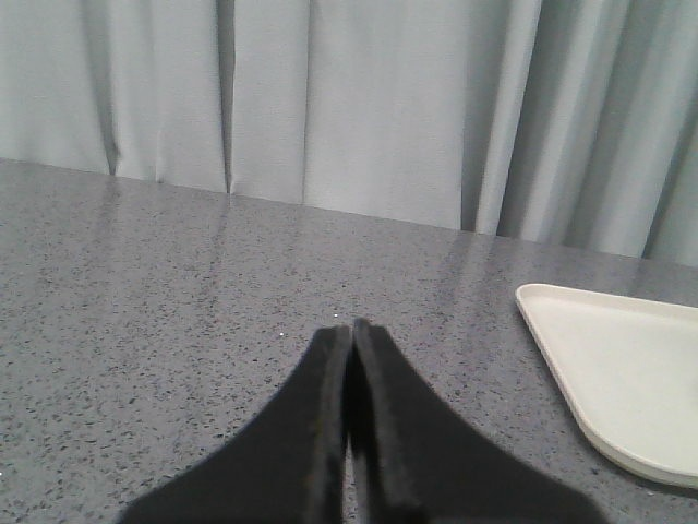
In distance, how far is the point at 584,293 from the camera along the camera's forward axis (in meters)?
0.451

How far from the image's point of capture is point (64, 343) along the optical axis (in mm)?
298

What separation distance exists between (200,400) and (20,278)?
0.182m

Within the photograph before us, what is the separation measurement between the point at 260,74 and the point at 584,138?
1.245 ft

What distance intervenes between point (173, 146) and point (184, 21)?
0.450ft

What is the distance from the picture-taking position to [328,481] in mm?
68

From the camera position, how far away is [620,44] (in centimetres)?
60.6

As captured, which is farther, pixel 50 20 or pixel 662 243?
pixel 662 243

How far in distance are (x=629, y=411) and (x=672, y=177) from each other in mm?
431

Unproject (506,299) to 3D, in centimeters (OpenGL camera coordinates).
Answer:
(13.1, -5.2, -45.0)

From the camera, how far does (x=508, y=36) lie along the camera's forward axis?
0.579 metres

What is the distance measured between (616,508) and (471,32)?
0.483 m

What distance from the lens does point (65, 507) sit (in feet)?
0.647

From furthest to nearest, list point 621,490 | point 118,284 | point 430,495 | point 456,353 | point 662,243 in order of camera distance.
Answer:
point 662,243 → point 118,284 → point 456,353 → point 621,490 → point 430,495

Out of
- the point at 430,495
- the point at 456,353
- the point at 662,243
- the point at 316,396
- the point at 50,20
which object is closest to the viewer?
the point at 430,495

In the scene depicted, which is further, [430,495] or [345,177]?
[345,177]

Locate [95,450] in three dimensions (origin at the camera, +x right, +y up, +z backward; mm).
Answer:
(-107, -89, -226)

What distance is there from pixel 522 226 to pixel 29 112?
1.962ft

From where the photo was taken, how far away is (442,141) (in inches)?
23.92

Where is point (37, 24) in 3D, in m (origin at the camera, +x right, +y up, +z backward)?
(-0.341, 0.232, -0.588)

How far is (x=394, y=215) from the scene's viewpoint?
640mm

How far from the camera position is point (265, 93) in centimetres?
58.8

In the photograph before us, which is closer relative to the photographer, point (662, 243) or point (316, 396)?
point (316, 396)
